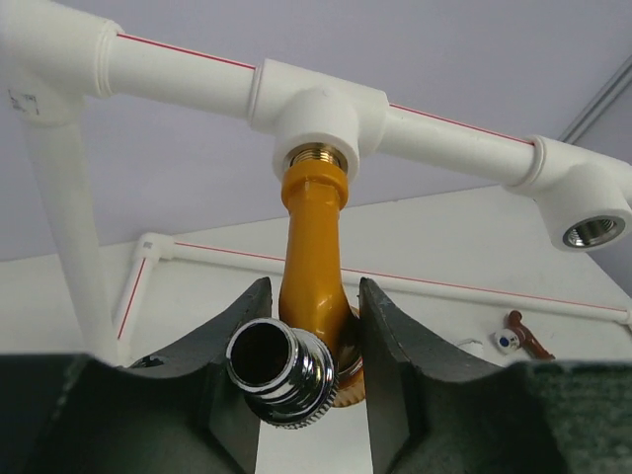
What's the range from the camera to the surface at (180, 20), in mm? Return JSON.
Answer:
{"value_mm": 364}
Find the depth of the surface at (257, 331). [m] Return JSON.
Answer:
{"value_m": 0.095}
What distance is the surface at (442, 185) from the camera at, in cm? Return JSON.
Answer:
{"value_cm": 82.6}
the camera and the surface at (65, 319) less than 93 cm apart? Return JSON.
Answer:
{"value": true}
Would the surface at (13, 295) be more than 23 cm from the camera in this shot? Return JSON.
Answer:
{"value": true}
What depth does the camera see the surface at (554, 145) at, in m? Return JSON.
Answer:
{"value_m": 0.207}
